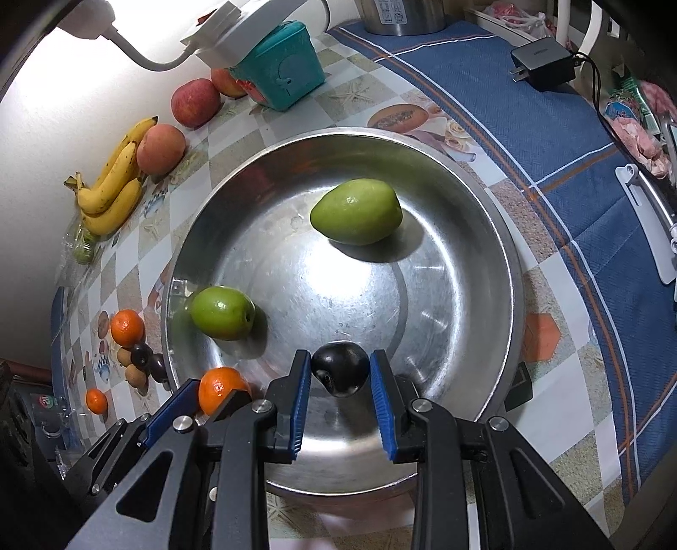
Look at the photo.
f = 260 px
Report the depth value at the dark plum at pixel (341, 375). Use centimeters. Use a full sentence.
The distance between the lens and the dark plum at pixel (341, 375) is 11.6cm.
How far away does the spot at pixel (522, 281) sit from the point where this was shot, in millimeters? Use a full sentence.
The distance between the lens and the spot at pixel (522, 281) is 101mm.
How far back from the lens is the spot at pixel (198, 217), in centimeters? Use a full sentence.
Relative to the camera, the spot at pixel (198, 217) sits at a depth of 17.7cm.
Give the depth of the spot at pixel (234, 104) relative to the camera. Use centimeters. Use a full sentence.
The distance between the lens and the spot at pixel (234, 104) is 26.6cm.
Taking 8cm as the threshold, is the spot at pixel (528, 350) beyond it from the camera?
yep
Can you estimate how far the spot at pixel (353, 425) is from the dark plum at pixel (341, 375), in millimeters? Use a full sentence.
Measured in 3D, the distance from the dark plum at pixel (341, 375) to the spot at pixel (353, 425) is 52mm.
